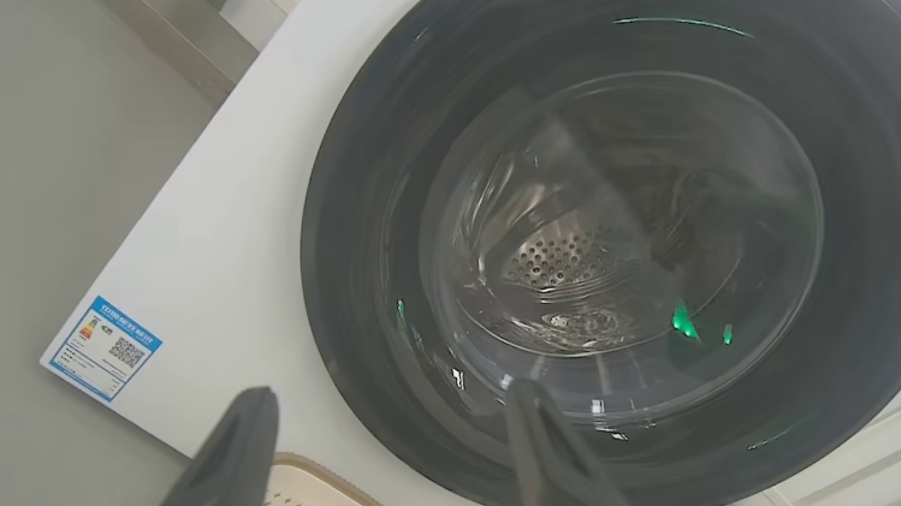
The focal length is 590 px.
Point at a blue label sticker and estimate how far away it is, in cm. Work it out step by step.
Pixel: (106, 346)
Opposite edges: (73, 329), (134, 374)
Span in the image = √((134 − 73)² + (374 − 329)²) = 76 px
True span ≈ 6.6 cm
Depth = focal length × true span ÷ span in the image = 590 × 6.6 ÷ 76 = 51.2 cm
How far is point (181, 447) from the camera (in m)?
0.603
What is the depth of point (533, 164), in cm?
45.6
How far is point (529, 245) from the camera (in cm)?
51.0
